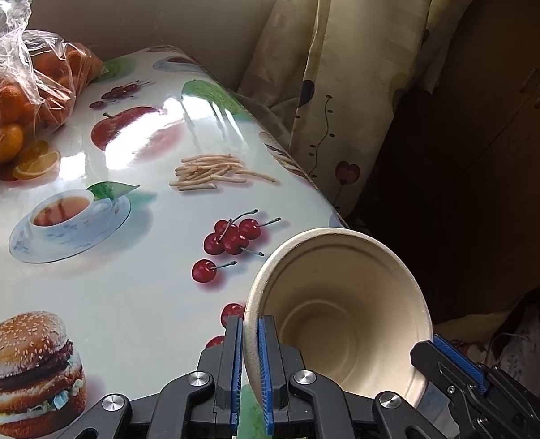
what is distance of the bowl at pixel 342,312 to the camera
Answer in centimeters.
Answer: about 18.2 centimeters
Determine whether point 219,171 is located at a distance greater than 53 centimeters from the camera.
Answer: no
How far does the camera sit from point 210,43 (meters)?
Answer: about 0.470 meters
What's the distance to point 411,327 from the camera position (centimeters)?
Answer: about 15.7 centimeters
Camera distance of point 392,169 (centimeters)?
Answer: about 79.1 centimeters
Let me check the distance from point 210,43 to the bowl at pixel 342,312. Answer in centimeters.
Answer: about 54.1 centimeters
